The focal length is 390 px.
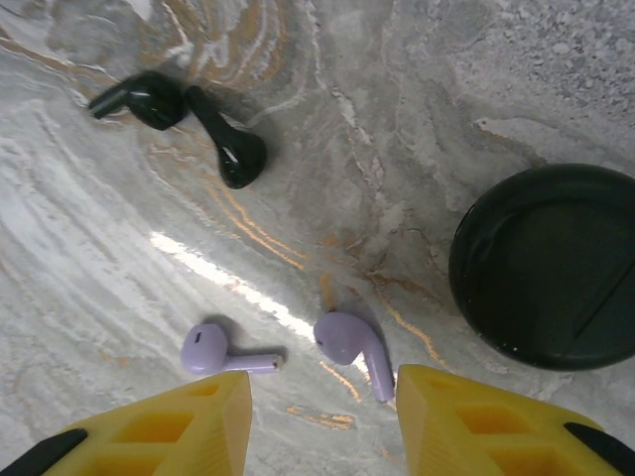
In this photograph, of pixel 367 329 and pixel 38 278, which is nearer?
pixel 367 329

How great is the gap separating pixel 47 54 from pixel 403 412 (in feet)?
0.492

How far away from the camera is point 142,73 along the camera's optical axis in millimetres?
110

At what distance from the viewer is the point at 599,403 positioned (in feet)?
0.352

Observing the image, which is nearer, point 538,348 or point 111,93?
point 538,348

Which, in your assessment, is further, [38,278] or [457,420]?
[38,278]

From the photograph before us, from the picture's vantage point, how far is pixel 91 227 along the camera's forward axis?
13.4cm

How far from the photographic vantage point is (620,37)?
0.291 feet

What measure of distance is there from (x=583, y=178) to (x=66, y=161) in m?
0.151

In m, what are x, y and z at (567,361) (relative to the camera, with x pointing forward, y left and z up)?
(0.091, -0.059, -0.029)

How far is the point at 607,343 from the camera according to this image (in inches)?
3.43

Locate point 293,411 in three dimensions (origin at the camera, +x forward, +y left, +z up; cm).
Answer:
(13.1, 0.9, -5.9)

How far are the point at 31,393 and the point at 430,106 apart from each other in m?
0.188

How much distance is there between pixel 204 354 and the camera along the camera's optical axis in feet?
0.400

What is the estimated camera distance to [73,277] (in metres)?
0.141

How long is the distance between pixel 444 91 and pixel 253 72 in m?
0.053

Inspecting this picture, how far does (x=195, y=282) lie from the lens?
0.424ft
